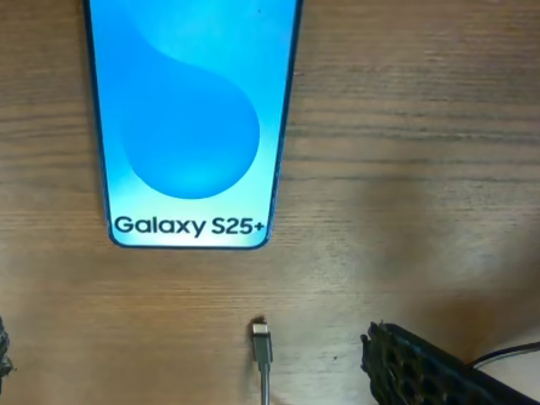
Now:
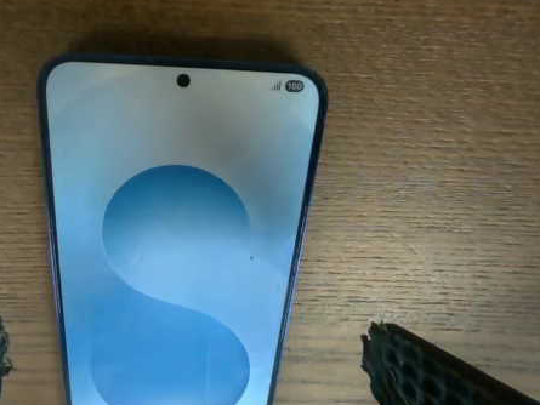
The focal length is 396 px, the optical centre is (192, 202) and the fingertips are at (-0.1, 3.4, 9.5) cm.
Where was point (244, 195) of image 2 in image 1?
out of view
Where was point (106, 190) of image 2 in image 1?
out of view
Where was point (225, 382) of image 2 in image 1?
[236, 146]
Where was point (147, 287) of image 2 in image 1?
[169, 47]
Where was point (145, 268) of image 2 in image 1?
[166, 26]
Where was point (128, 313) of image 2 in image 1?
[153, 78]
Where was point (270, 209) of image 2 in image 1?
out of view
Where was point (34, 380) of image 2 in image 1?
[72, 162]
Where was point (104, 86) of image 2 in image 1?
out of view
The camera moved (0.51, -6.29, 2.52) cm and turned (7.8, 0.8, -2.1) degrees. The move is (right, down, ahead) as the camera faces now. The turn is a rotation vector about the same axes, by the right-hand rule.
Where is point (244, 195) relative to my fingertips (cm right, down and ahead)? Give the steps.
Match in image 1: out of view, so can't triangulate
Estimated depth: about 11.3 cm
Right of the camera = (x - centre x) * depth / focal length = (244 - 192) * 11.3 / 396 = 1.5 cm
Down from the camera = (y - centre y) * depth / focal length = (195 - 202) * 11.3 / 396 = -0.2 cm
From the fingertips = (right, down, depth) - fingertips = (1.5, -0.2, 11.3) - (-0.1, 3.4, 9.5) = (1.6, -3.6, 1.8) cm
Would closing now pinch that exact spot? no
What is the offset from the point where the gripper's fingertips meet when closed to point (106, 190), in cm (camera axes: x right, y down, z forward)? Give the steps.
Match in image 1: out of view, so can't triangulate
Estimated depth: about 11.2 cm
Right of the camera = (x - centre x) * depth / focal length = (106 - 192) * 11.2 / 396 = -2.4 cm
Down from the camera = (y - centre y) * depth / focal length = (190 - 202) * 11.2 / 396 = -0.3 cm
From the fingertips = (right, down, depth) - fingertips = (-2.4, -0.3, 11.2) - (-0.1, 3.4, 9.5) = (-2.3, -3.7, 1.7) cm
Would closing now pinch that exact spot? no
